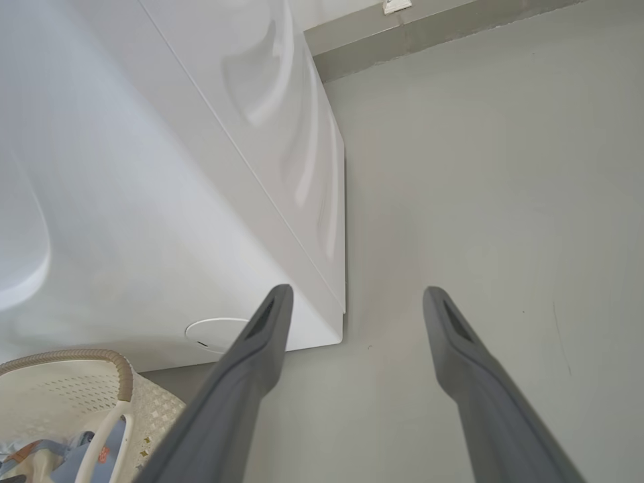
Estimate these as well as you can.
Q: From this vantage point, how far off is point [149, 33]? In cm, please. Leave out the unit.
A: 17.2
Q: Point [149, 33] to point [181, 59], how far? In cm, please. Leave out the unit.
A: 2.3
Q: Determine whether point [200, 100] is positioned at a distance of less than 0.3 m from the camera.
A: yes
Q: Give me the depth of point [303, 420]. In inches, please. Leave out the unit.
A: 14.2
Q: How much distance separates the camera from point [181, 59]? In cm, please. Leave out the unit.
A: 19.3
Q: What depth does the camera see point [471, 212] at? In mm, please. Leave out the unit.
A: 430
